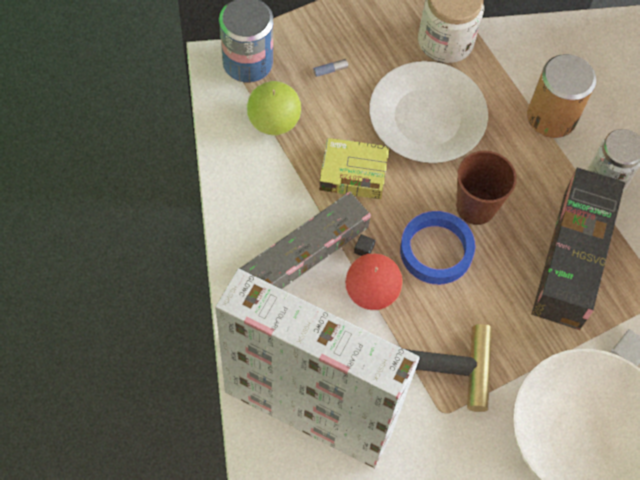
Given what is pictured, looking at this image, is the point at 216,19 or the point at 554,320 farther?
the point at 216,19

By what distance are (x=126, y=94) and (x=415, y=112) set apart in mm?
1252

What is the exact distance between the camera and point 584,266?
1445mm

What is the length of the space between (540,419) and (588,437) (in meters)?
0.064

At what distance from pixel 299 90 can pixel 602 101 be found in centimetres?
44.5

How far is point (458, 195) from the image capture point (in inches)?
59.17

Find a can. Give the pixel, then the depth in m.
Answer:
[246, 40], 1.534 m

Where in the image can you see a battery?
[330, 67]

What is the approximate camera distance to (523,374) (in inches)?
57.21

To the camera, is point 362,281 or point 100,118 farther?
point 100,118

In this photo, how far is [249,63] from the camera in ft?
5.191

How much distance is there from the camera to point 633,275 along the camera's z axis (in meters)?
1.521

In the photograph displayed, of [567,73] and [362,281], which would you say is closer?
[362,281]

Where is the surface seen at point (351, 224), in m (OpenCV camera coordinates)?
(0.042, -0.021, 1.491)

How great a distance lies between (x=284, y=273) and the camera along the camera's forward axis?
4.777 ft

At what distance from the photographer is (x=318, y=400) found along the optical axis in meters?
1.269

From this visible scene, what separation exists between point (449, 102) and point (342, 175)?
0.211 meters

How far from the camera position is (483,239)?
153.6 centimetres

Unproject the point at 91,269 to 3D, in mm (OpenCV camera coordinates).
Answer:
(-509, 66, 2497)
